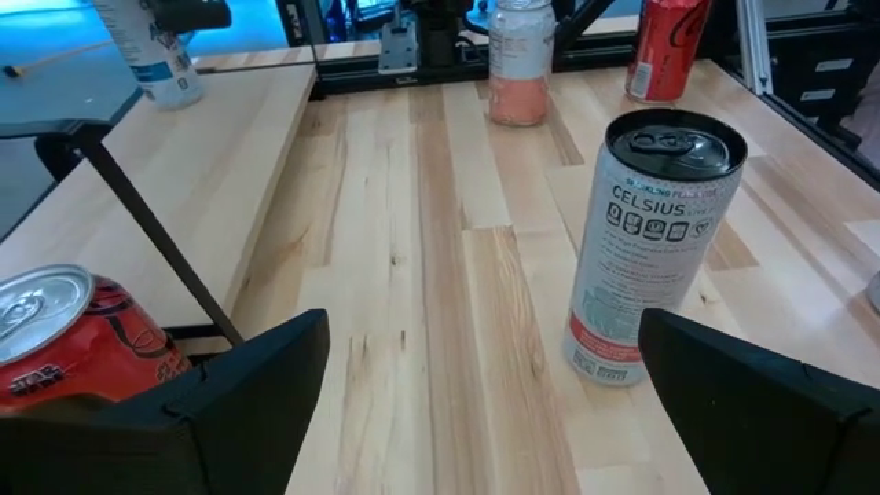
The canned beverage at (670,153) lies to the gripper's right.
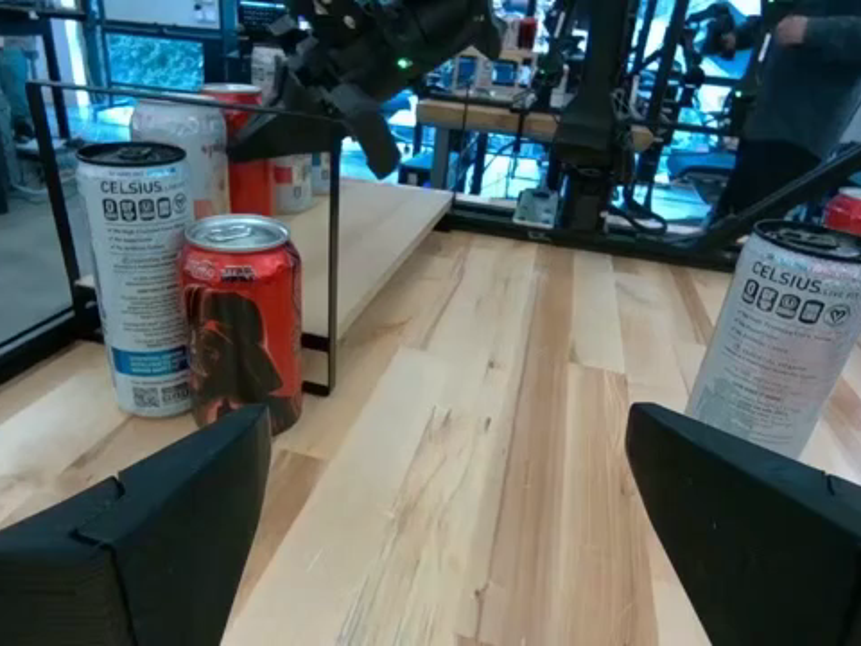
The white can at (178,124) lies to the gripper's left.
